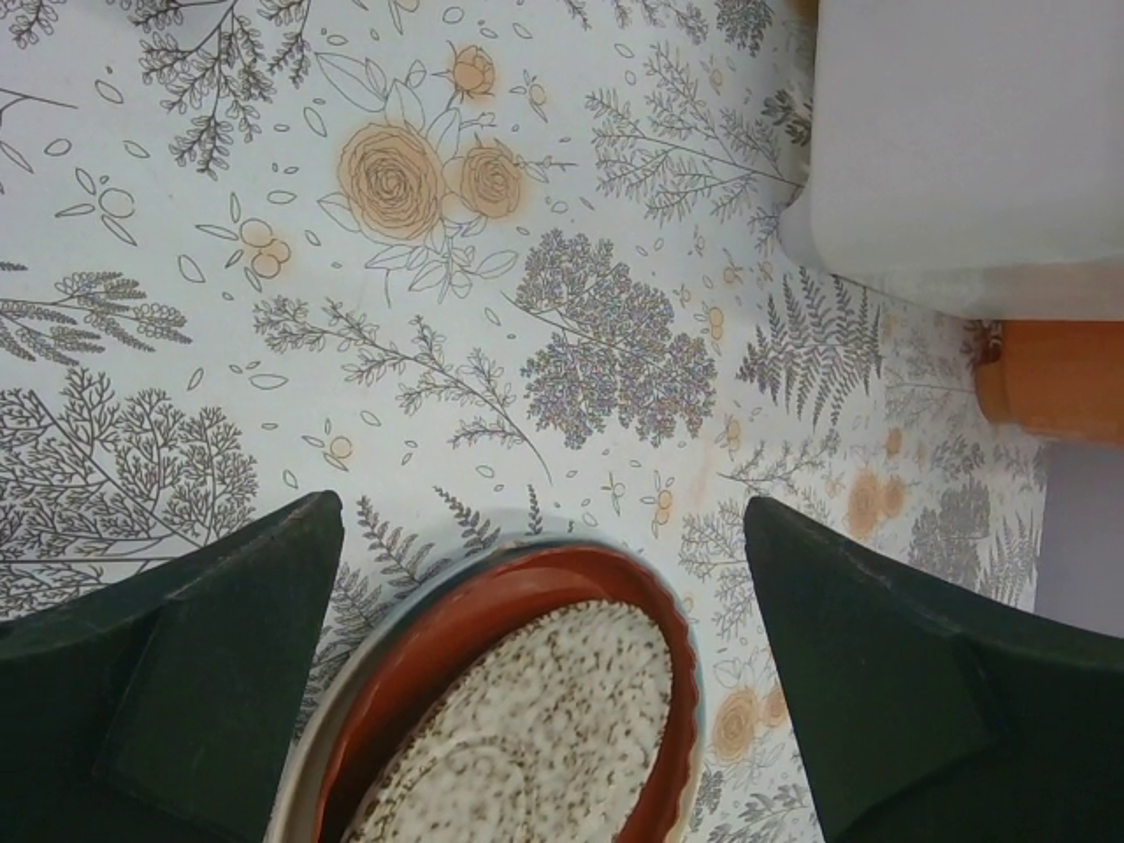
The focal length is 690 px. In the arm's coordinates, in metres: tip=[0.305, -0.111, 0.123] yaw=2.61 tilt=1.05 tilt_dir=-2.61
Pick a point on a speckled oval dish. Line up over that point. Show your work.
Speckled oval dish: pixel (466, 610)
Spot straight below the gripper: (341, 476)
Error right in the image ≈ 0.037 m
Error up in the image ≈ -0.048 m
Image right, in the arm's axes = (cos(yaw), sin(yaw)) = (cos(2.61), sin(2.61)) = (-0.862, 0.507)
Image up, in the arm's axes = (-sin(yaw), cos(yaw)) = (-0.507, -0.862)
Move = error right · image right + error up · image up = 0.037 · (-0.862, 0.507) + (-0.048) · (-0.507, -0.862) = (-0.008, 0.060) m
New position = tip + move = (0.305, -0.111) + (-0.008, 0.060) = (0.297, -0.051) m
Length of the move = √((-0.008)² + 0.060²) = 0.061 m
Lined up before moving (within 0.02 m)? 0.061 ≥ 0.02, so no
